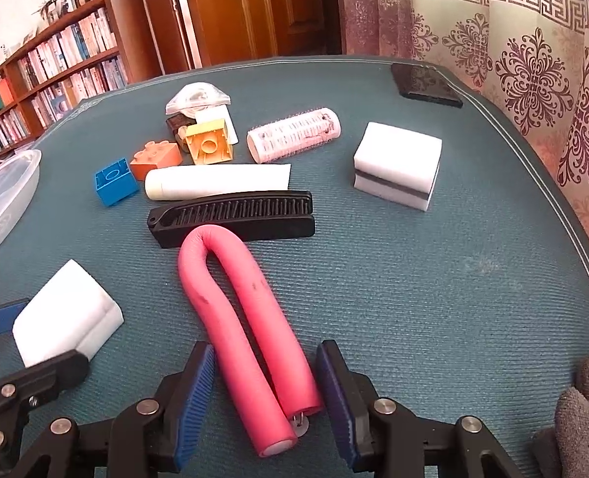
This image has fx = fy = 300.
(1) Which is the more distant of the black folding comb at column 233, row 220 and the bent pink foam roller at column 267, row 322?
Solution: black folding comb
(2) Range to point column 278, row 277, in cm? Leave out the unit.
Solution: 15.2
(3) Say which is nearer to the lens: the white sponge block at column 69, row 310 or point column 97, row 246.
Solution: white sponge block at column 69, row 310
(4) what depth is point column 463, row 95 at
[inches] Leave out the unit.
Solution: 13.0
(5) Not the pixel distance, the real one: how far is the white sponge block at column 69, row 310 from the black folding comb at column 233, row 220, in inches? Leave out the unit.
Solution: 3.9
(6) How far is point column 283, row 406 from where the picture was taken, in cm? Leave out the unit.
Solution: 9.4
